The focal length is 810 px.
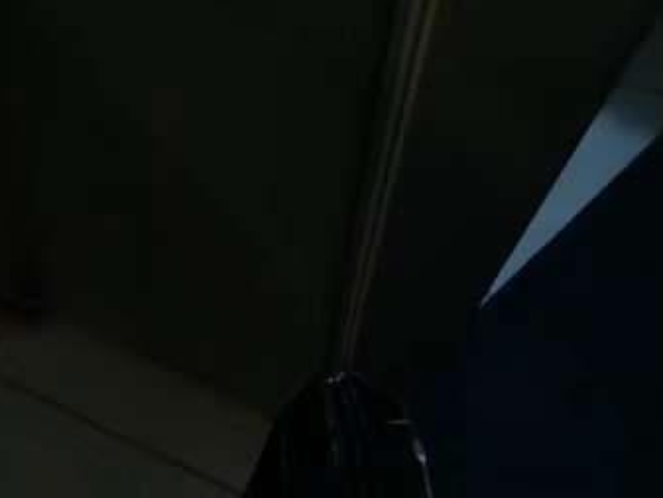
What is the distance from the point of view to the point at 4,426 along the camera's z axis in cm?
75.8

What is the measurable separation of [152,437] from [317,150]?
523 millimetres

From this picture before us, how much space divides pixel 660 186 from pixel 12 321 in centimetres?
69.8

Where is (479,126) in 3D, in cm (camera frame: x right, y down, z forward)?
(4.8, -4.0, 26.9)

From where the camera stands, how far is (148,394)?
30.71 inches

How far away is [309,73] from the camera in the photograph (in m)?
0.282

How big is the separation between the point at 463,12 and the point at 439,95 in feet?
0.122

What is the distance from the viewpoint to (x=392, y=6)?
23.8cm

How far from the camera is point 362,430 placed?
8.4 centimetres

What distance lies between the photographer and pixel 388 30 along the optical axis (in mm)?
247

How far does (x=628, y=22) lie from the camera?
0.212 m

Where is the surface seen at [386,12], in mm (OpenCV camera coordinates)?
(16, -69, 241)

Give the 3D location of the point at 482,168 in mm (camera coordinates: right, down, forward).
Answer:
(53, -28, 288)

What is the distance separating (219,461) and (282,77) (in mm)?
546

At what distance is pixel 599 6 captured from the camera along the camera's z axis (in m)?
0.211

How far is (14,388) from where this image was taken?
30.49 inches

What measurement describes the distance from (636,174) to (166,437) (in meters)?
0.571
